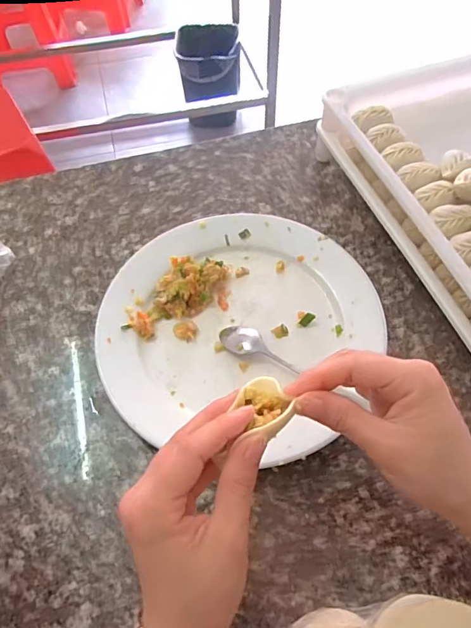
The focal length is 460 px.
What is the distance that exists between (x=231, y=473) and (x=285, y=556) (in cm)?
13.4

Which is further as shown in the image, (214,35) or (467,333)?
(214,35)

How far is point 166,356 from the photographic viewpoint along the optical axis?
0.404 meters

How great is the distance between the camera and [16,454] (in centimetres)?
37.6

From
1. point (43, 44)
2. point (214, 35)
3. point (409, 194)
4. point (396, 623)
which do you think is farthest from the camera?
point (43, 44)

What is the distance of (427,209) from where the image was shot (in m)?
0.396

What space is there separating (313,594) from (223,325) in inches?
8.63

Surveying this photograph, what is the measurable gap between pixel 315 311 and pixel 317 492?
0.156m

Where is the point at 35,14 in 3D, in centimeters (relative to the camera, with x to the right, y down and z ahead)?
(-71.7, -107.4, 164.8)

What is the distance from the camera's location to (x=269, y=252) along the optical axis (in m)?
0.457

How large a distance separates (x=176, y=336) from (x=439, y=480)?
0.797ft

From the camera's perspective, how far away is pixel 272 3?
1.246 metres

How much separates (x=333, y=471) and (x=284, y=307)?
149 millimetres

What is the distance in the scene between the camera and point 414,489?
0.245 m

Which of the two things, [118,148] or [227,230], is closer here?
[227,230]

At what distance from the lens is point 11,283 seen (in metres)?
0.463

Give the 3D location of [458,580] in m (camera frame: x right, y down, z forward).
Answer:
(0.155, 0.186, 0.319)

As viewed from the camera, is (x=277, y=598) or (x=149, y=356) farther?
(x=149, y=356)

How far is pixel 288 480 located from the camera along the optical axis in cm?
35.8

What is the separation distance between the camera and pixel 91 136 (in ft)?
5.549

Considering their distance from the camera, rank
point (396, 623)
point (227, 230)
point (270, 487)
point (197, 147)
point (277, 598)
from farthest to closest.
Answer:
point (197, 147), point (227, 230), point (270, 487), point (277, 598), point (396, 623)

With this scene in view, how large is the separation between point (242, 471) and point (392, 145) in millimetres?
340

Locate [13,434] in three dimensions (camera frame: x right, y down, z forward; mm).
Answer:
(-186, 101, 385)
